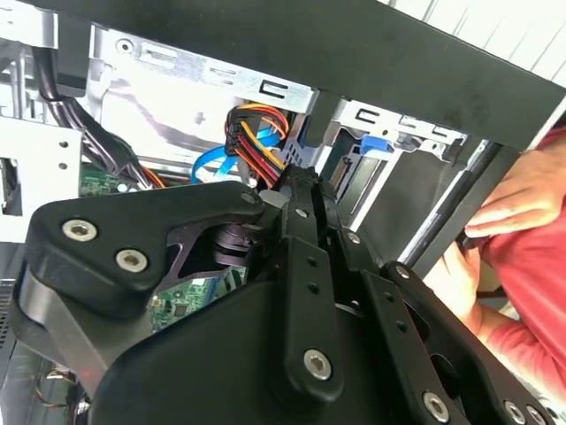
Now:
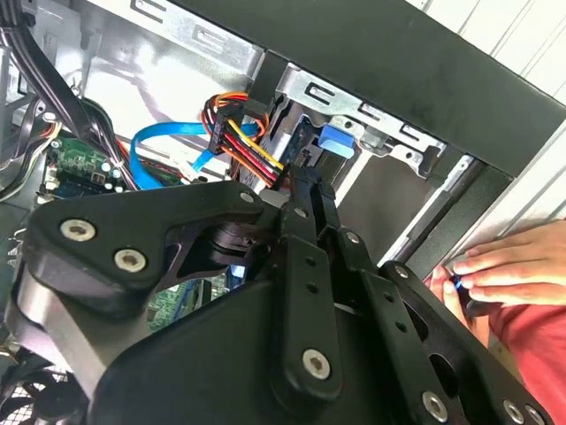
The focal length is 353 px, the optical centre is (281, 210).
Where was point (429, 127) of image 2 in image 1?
[458, 127]
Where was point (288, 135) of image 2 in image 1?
[329, 147]
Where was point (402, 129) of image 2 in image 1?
[434, 130]
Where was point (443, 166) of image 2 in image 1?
[465, 152]
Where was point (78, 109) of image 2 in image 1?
[121, 154]
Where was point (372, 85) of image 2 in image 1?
[413, 102]
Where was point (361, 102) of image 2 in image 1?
[401, 116]
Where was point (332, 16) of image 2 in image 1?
[381, 53]
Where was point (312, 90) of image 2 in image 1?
[361, 114]
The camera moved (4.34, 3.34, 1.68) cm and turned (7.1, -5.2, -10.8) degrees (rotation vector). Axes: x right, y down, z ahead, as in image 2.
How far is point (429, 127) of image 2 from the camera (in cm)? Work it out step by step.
Same point in image 1: (458, 127)
Lens distortion: small
With the camera's turn undone = (458, 127) rotated by (-7.1, 5.2, 10.8) degrees = (506, 207)
Shift in y = 207 - 127 = 80 px
Pixels from centre = 207 - 210 = -3 px
Depth = (focal length * move down - pixels from centre * move ahead) / shift = (353 * 3.34 - (-3) * 1.68) / 80 = (1179.02 - (-5.04)) / 80 = 1184.06 / 80 = 14.8 cm
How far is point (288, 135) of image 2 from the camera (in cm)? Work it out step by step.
Same point in image 1: (329, 147)
Lens distortion: small
With the camera's turn undone = (329, 147) rotated by (-7.1, 5.2, 10.8) degrees = (368, 204)
Shift in x = 368 - 288 = 80 px
Pixels from centre = 368 - 281 = 87 px
Depth = (focal length * move right - pixels from centre * move ahead) / shift = (353 * 4.34 - 87 * 1.68) / 80 = (1532.02 - 146.16) / 80 = 1385.86 / 80 = 17.3 cm
